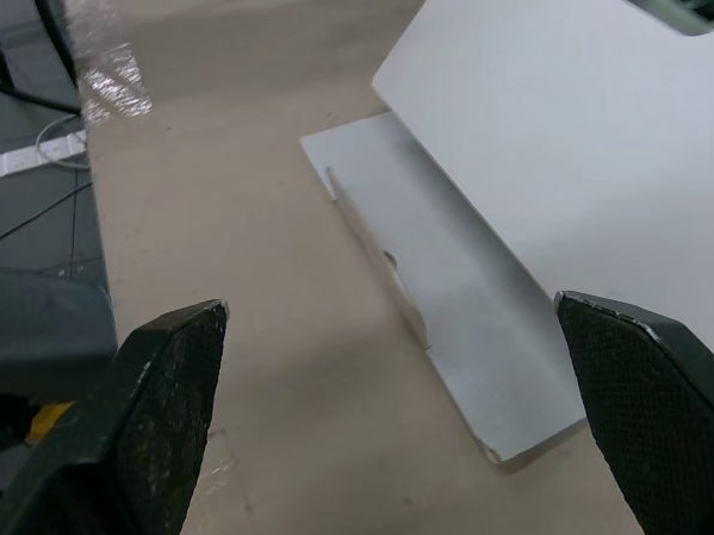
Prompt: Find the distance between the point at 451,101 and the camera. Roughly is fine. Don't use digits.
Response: One hundred fifty-nine millimetres

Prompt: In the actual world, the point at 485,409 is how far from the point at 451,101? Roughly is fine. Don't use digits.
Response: One hundred millimetres

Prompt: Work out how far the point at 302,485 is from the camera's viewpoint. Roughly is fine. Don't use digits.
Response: One hundred twenty millimetres

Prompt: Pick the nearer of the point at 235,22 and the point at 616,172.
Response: The point at 616,172

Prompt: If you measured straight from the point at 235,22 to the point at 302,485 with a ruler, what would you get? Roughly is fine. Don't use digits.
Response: Two hundred thirty millimetres

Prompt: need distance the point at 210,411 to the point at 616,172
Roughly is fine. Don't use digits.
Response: One hundred twelve millimetres

